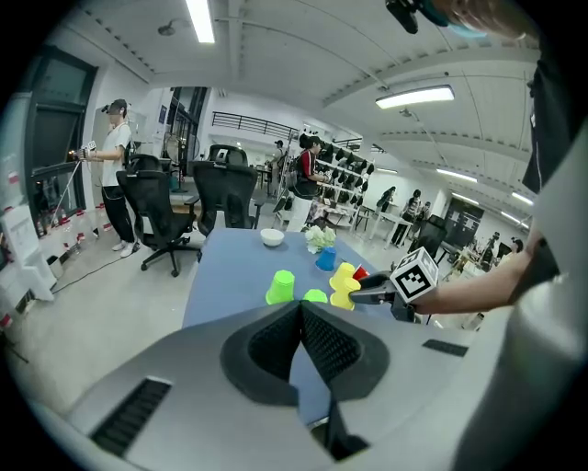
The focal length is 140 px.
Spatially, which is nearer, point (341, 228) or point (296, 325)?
point (296, 325)

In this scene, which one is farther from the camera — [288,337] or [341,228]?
[341,228]

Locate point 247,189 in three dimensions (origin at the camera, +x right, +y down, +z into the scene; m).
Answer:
(-0.390, -0.342, 1.016)

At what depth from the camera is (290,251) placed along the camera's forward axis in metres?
0.58

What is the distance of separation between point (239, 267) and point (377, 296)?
393 millimetres

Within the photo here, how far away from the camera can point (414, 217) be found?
10.005 ft

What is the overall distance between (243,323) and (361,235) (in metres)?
3.86

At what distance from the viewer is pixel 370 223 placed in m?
4.12

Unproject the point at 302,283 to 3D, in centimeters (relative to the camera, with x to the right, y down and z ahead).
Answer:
(1.6, 15.7, 42.0)

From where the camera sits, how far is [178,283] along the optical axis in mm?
1005

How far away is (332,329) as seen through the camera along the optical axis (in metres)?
0.07

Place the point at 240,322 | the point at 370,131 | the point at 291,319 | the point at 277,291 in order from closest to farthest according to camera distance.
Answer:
the point at 240,322 < the point at 291,319 < the point at 277,291 < the point at 370,131

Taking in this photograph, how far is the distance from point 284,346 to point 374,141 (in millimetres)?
4620

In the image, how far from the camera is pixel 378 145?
3.51 m

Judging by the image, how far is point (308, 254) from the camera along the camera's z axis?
58.7 centimetres

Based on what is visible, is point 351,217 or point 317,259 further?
point 351,217

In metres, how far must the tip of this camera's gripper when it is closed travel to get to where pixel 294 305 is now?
0.02

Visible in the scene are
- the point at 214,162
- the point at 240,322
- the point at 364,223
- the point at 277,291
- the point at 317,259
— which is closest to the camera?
the point at 240,322

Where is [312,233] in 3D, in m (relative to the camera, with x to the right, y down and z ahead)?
(0.066, -0.003, 0.603)

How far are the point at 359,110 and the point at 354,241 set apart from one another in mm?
2947

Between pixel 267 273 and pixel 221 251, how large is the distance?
19.5 centimetres

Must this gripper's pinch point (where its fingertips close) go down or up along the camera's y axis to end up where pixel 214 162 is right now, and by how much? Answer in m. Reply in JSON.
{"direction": "up", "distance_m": 0.549}

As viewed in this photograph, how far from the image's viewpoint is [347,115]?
2636mm

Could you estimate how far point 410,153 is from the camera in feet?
10.46

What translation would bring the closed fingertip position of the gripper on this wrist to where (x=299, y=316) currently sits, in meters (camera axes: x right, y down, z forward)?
(-0.007, 0.011, -0.012)

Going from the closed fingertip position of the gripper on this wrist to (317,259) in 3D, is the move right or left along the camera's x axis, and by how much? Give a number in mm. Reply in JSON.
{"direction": "right", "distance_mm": 74}

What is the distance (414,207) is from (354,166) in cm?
203.5
